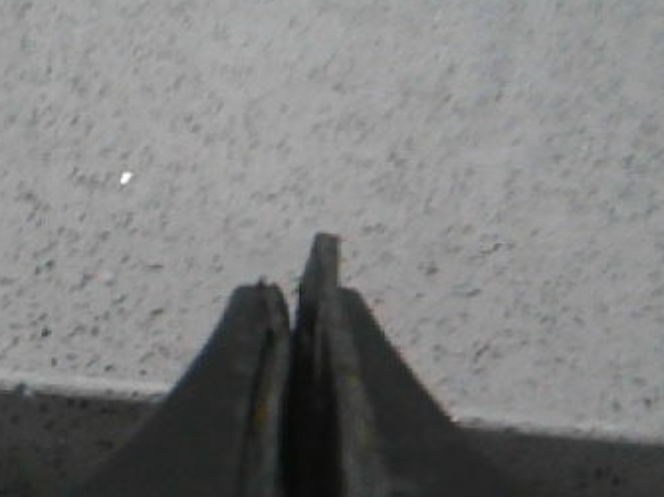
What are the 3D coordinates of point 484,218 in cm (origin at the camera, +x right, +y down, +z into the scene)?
(3.8, -0.8, 24.4)

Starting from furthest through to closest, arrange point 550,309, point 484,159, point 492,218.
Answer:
point 484,159
point 492,218
point 550,309

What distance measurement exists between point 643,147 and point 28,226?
0.562 feet

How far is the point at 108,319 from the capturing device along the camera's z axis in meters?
0.201

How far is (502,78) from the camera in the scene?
1.008 feet

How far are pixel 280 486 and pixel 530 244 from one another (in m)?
0.147

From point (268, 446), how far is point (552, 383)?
0.121 m

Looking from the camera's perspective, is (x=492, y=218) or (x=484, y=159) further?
(x=484, y=159)

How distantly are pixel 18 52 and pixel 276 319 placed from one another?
0.210 meters

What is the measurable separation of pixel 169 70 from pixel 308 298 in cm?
18.5

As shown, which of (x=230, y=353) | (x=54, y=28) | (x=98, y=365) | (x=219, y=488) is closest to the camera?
(x=219, y=488)

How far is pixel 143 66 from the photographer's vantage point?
11.46 inches

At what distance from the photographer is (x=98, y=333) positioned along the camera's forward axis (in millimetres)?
198

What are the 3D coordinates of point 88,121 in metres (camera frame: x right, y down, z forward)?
(-0.067, -0.034, 0.262)

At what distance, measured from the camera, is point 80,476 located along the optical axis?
7.66 inches

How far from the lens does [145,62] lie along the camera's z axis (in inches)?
11.55

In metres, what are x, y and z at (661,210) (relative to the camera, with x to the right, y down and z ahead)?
(0.085, -0.010, 0.256)

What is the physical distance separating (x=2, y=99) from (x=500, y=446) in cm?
16.5

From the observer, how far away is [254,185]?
246mm

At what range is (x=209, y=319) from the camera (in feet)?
0.671

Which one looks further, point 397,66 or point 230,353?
point 397,66

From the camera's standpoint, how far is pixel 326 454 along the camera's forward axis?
0.093 m

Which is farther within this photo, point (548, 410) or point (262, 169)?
point (262, 169)
